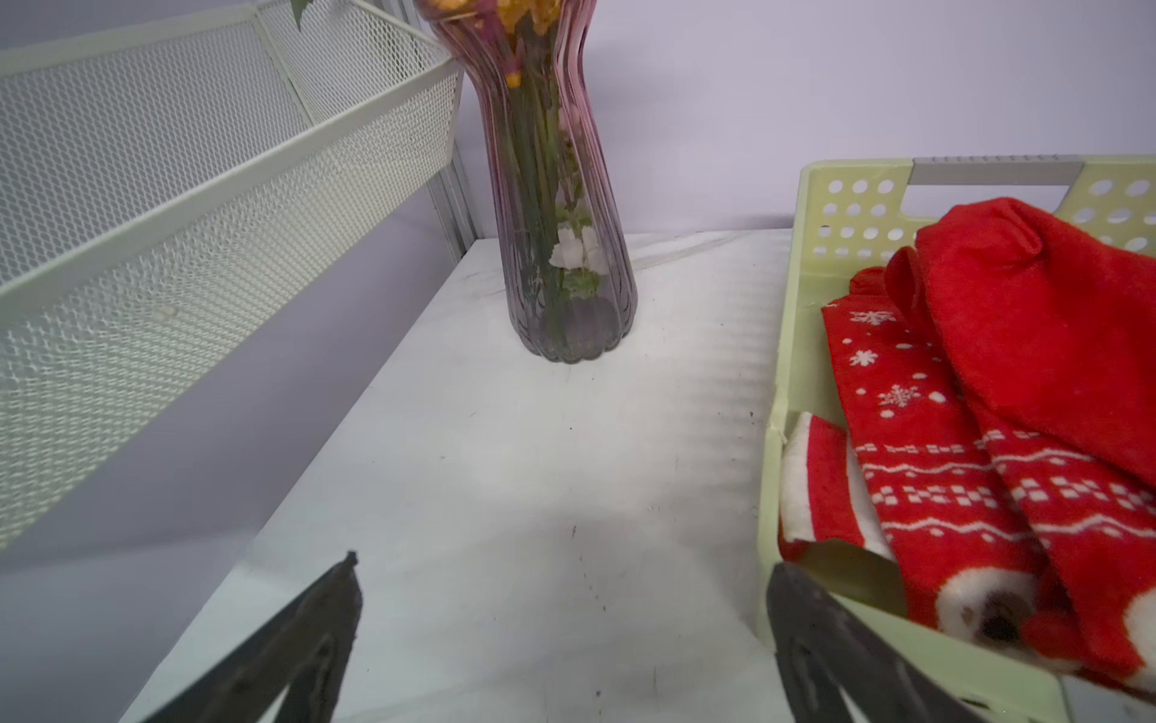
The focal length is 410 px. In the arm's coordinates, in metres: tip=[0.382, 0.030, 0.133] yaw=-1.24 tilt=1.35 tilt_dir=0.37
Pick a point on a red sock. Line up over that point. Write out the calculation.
Red sock: pixel (969, 555)
Where the gripper would land: (617, 712)
Gap right in the image ≈ 0.133 m
Gap up in the image ≈ 0.027 m
Image right, in the arm's axes = (cos(yaw), sin(yaw)) = (cos(-1.24), sin(-1.24)) = (0.325, -0.946)
Image up, in the arm's axes = (-sin(yaw), cos(yaw)) = (0.946, 0.325)
Move = gap right × image right + gap up × image up = 0.133 × (0.325, -0.946) + 0.027 × (0.946, 0.325) = (0.069, -0.117) m
New position = tip + move = (0.382, 0.030) + (0.069, -0.117) = (0.451, -0.087) m
Length of the move = √(0.069² + (-0.117)²) = 0.136 m
Lined up to begin with (within 0.02 m)? 0.136 ≥ 0.02, so no
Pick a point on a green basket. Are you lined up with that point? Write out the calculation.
Green basket: pixel (852, 227)
Where the gripper would land: (617, 712)
Gap right in the image ≈ 0.201 m
Gap up in the image ≈ 0.244 m
Image right, in the arm's axes = (cos(yaw), sin(yaw)) = (cos(-1.24), sin(-1.24)) = (0.325, -0.946)
Image up, in the arm's axes = (-sin(yaw), cos(yaw)) = (0.946, 0.325)
Move = gap right × image right + gap up × image up = 0.201 × (0.325, -0.946) + 0.244 × (0.946, 0.325) = (0.296, -0.111) m
New position = tip + move = (0.382, 0.030) + (0.296, -0.111) = (0.678, -0.081) m
Length of the move = √(0.296² + (-0.111)²) = 0.316 m
Lined up (within 0.02 m)? 0.316 ≥ 0.02, so no
